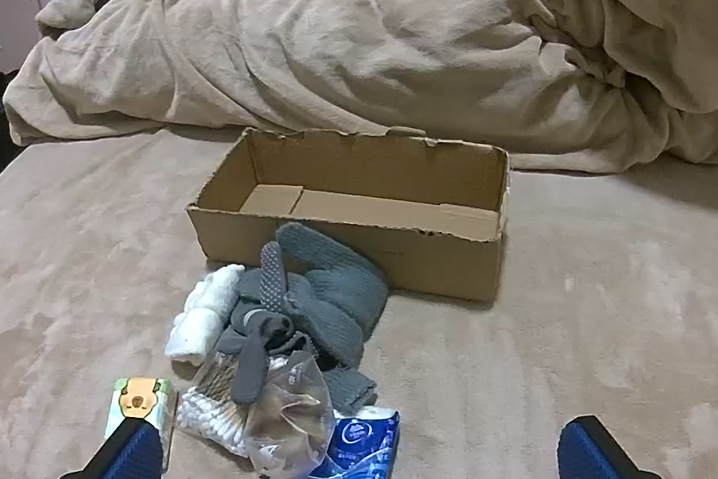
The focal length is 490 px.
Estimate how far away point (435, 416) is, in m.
0.32
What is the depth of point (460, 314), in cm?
37.0
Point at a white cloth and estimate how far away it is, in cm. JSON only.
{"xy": [192, 336], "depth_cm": 33.3}
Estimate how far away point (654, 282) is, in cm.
37.8
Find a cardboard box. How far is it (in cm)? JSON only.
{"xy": [417, 203], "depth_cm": 45.7}
